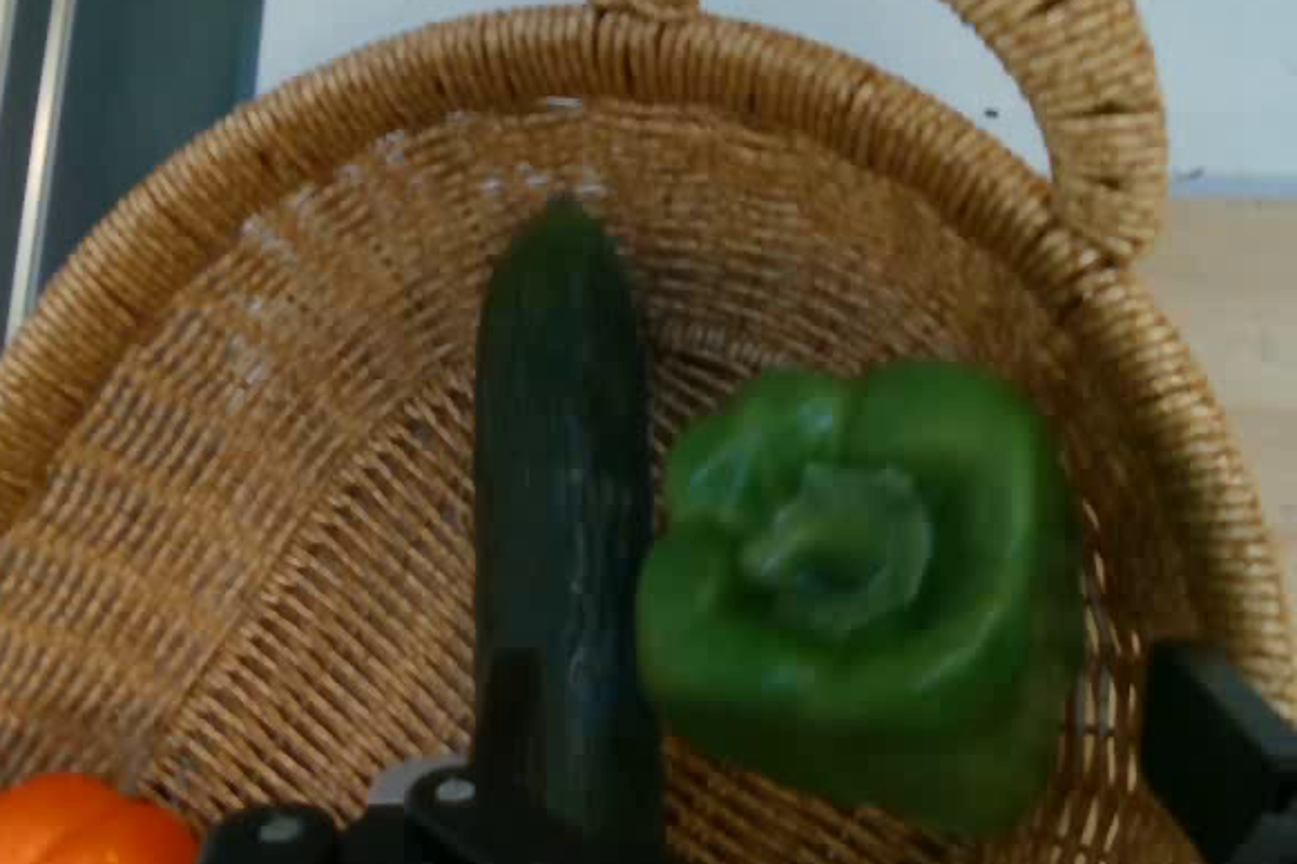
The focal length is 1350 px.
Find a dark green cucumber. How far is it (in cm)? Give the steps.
Position in the image: (561, 396)
Endpoints: (476, 531), (648, 524)
Apparent size = sqrt((648 - 476)^2 + (531 - 524)^2) = 172 px
Physical size: about 3.6 cm
Depth = focal length * physical size / apparent size = 1350 * 3.6 / 172 = 28.3 cm
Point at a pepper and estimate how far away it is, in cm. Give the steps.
Position in the image: (862, 601)
Endpoints: (821, 793), (919, 360)
Apparent size = sqrt((919 - 821)^2 + (793 - 360)^2) = 444 px
Physical size: about 7.8 cm
Depth = focal length * physical size / apparent size = 1350 * 7.8 / 444 = 23.7 cm
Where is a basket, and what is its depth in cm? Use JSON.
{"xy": [177, 568], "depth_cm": 33.5}
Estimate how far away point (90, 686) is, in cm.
33.8
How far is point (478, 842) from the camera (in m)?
0.120
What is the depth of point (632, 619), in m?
0.268
